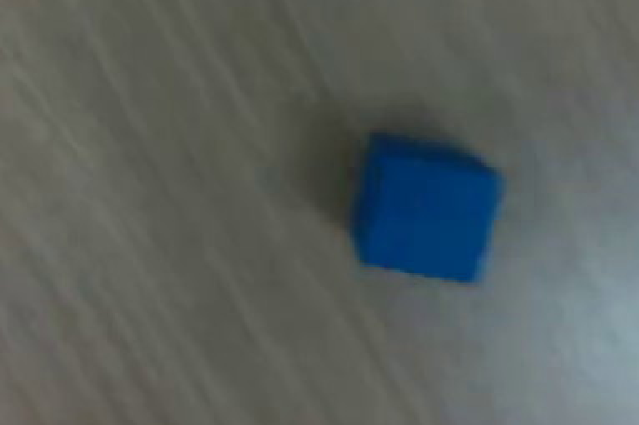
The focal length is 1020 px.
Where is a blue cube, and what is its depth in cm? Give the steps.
Pixel: (429, 197)
Edge pixels: (359, 194), (491, 224)
Apparent size = sqrt((491 - 359)^2 + (224 - 194)^2) = 135 px
Actual size: about 3.0 cm
Distance = focal length * actual size / apparent size = 1020 * 3.0 / 135 = 22.7 cm
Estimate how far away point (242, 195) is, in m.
0.241
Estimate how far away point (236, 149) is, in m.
0.240
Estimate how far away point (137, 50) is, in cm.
23.6
